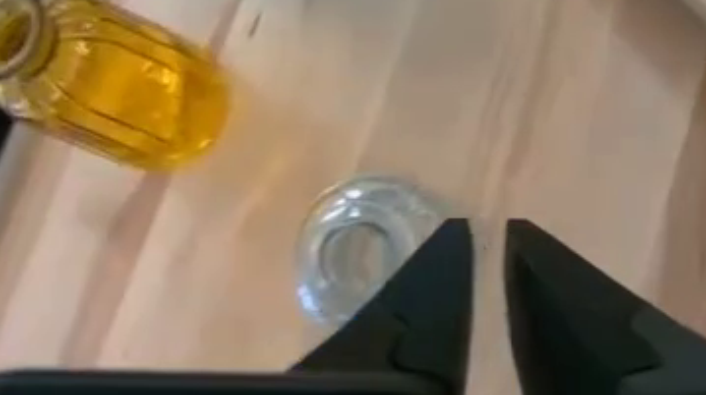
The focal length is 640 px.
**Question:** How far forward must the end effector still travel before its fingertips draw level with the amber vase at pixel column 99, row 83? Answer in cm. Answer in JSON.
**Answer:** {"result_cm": 13.7}

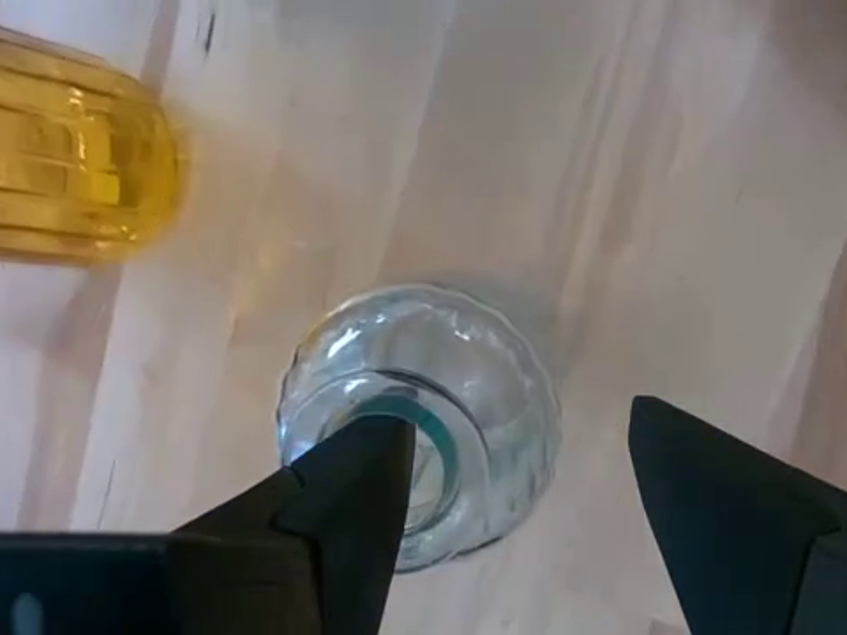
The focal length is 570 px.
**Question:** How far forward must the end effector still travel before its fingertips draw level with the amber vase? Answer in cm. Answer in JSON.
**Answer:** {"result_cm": 5.7}

